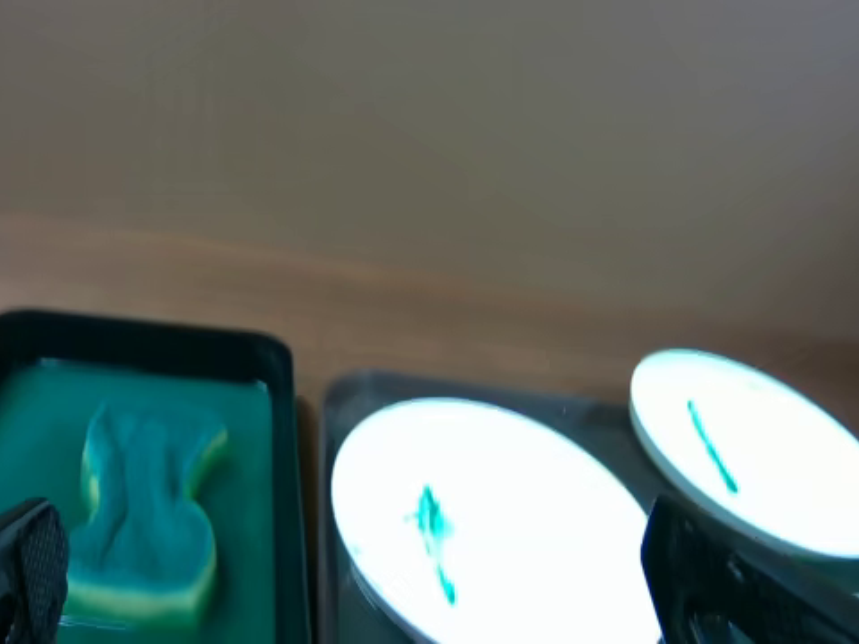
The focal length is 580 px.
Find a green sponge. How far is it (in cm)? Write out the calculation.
Position in the image: (142, 564)
Edges: (90, 512), (208, 522)
Apparent size = sqrt((208 - 90)^2 + (522 - 512)^2) = 118 px
True size ≈ 5.3 cm
Distance = focal length * true size / apparent size = 580 * 5.3 / 118 = 26.1 cm
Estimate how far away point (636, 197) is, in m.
0.61
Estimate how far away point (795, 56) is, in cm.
55.4
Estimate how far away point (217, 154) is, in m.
0.55
